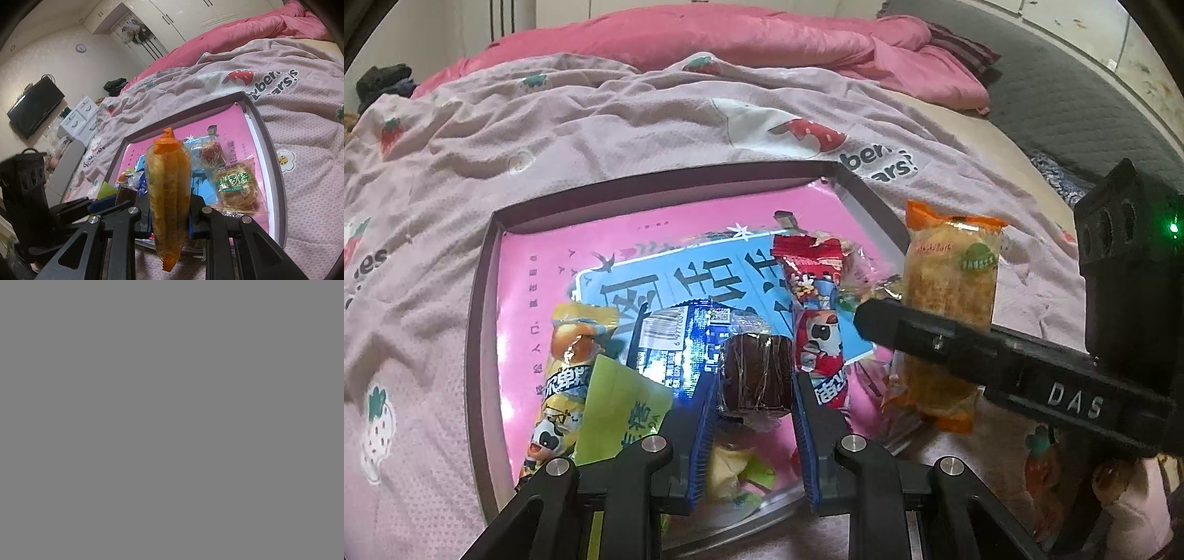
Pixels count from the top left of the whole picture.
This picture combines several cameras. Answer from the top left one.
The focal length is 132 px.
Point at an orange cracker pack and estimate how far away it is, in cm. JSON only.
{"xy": [168, 185], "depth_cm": 6.4}
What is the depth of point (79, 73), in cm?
150.7
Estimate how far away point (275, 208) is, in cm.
8.8
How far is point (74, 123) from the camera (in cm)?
116.8
